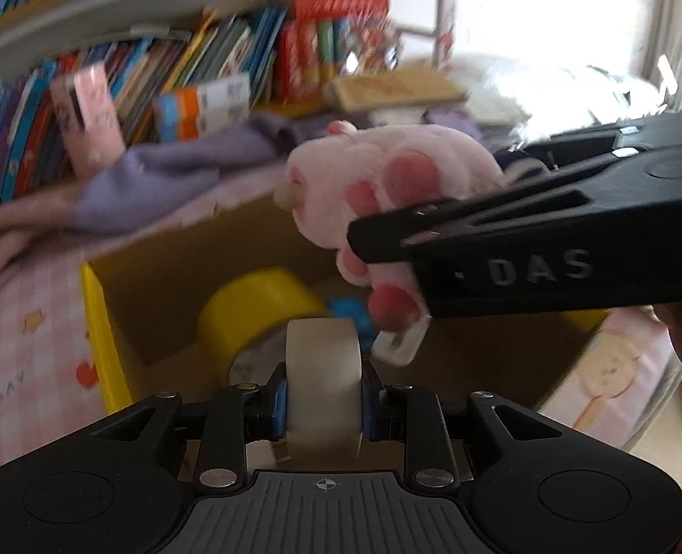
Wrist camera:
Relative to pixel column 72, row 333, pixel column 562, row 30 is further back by 88.7 cm.
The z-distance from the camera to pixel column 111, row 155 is 42.4 cm.
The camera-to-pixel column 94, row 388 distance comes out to 25.4 cm.
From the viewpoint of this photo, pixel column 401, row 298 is 14.4 cm away.
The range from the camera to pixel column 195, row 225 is 23.1 cm.
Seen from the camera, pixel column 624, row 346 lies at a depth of 29.0 cm.
